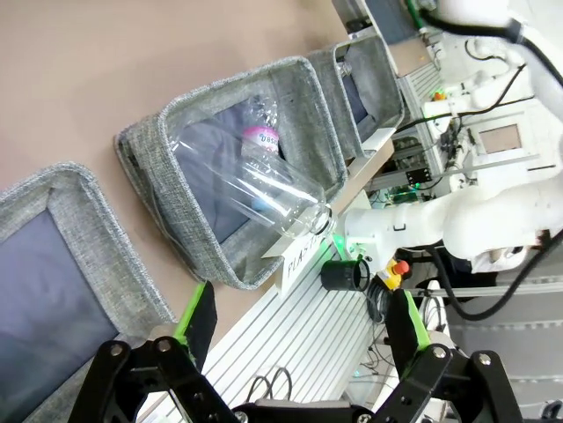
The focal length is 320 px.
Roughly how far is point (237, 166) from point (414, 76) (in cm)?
139.7

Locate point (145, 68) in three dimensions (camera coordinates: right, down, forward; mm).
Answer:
(-184, -200, 374)

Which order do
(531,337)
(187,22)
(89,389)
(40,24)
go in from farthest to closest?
(531,337) > (187,22) > (40,24) > (89,389)

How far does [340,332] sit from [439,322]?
1.744 feet

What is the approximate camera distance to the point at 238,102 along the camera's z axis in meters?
0.47

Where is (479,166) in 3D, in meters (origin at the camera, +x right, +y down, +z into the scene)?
(1.228, -0.304, 1.698)

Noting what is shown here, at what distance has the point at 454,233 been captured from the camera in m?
0.67

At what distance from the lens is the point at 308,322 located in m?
0.77

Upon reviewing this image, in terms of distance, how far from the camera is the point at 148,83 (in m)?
0.38

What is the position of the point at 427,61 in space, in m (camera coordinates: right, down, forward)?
(0.898, -0.954, 1.667)

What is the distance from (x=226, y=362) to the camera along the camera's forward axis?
22.66 inches

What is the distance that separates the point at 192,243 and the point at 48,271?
6.57 inches

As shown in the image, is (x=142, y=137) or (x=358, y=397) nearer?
(x=142, y=137)

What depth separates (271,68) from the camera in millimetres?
394

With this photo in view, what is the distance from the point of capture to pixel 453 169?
1.84 meters

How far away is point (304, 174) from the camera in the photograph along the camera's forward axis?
543 mm

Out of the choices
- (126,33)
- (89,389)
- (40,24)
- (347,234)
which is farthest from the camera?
(347,234)

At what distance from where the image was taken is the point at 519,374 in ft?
6.54

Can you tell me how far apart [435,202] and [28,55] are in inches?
34.00

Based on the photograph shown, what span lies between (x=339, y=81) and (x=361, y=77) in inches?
10.64

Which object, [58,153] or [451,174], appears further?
[451,174]

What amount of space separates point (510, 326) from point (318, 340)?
2.52 m
